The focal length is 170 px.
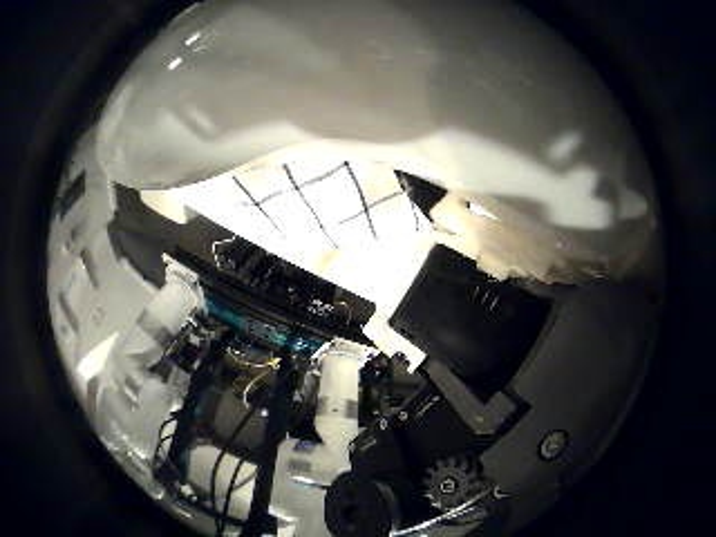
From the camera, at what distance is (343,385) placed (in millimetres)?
339

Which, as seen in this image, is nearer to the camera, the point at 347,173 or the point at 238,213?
the point at 347,173

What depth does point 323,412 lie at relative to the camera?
28.5 cm

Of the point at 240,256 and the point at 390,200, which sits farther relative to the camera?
the point at 240,256

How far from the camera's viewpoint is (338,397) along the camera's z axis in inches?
12.40

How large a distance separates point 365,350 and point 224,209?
1.420 feet

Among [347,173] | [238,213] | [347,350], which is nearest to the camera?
[347,173]

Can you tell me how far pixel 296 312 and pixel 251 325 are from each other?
13.3 centimetres

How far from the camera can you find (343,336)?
1.229ft

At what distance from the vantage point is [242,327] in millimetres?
386

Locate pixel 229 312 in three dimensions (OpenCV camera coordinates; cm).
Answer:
(-31.0, 12.1, 35.0)

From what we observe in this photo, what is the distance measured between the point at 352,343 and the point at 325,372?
107 millimetres

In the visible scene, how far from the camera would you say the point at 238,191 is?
24.3 centimetres

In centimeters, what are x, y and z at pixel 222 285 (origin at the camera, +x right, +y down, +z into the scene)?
(-28.3, 4.8, 30.5)

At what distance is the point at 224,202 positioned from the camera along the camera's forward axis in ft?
0.837

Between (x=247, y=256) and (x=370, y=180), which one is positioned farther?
(x=247, y=256)

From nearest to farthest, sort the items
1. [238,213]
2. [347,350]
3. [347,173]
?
[347,173]
[238,213]
[347,350]

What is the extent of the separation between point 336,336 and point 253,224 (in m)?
0.292

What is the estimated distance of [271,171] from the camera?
0.133 metres

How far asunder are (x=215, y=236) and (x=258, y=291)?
110.2cm

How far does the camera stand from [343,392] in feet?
1.066

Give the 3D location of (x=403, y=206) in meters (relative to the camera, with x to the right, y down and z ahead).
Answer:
(0.056, -0.065, 0.188)

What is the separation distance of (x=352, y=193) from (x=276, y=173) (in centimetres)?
7.5
